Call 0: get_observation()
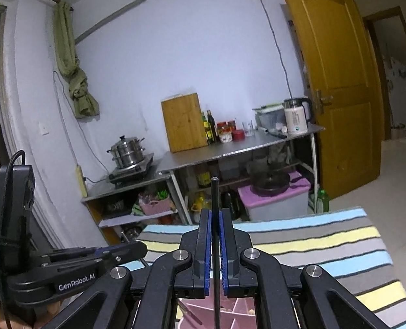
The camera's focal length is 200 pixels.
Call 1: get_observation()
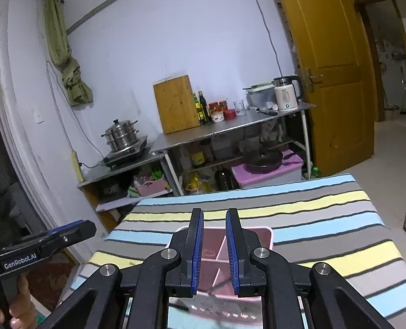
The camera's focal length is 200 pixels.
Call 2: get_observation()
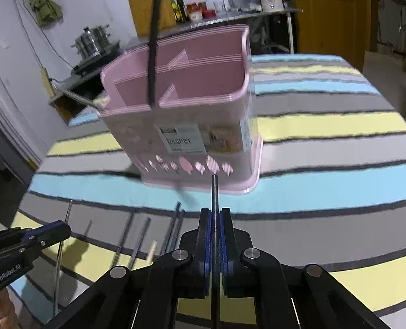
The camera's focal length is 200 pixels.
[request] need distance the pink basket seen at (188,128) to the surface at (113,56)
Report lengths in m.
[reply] 1.29 m
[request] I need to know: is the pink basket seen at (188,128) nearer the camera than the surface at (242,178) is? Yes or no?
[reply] Yes
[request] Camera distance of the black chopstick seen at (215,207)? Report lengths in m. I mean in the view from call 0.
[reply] 0.11 m
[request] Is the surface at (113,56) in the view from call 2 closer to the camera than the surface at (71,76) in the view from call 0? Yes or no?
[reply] Yes
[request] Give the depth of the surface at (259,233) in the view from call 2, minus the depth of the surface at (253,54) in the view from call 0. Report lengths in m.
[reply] -1.31 m
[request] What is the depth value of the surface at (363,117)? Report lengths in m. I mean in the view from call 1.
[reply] 1.39 m
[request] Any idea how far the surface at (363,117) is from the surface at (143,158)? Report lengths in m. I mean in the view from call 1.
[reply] 1.94 m
